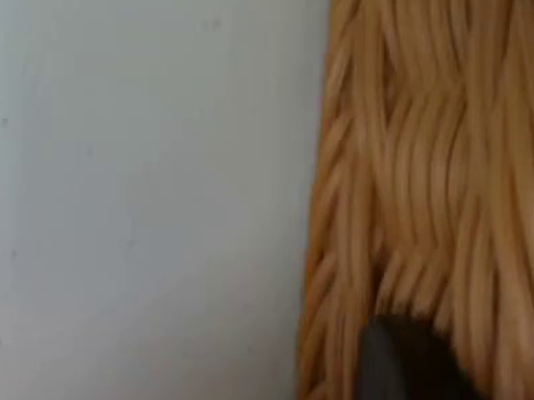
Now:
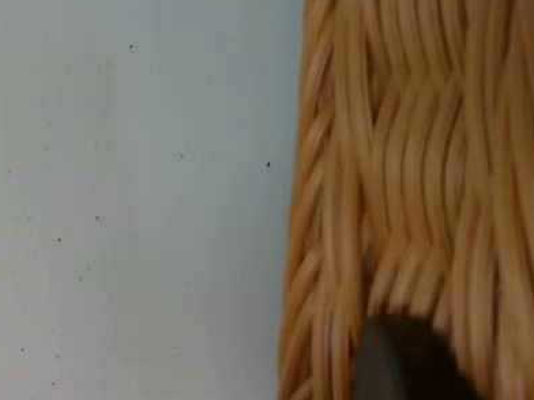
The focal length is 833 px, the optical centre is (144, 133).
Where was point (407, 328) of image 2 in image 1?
on the gripper
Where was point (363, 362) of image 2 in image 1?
on the gripper
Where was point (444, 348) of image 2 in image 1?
on the gripper
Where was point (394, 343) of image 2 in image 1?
on the gripper
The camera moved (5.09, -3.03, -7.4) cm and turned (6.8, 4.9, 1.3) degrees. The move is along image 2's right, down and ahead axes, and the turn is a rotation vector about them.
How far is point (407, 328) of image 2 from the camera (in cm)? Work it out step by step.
In image 1: it moves with the camera, so can't triangulate
Depth ≈ 10.9 cm
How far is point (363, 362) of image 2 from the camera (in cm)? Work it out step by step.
In image 1: it moves with the camera, so can't triangulate
Depth ≈ 11.6 cm
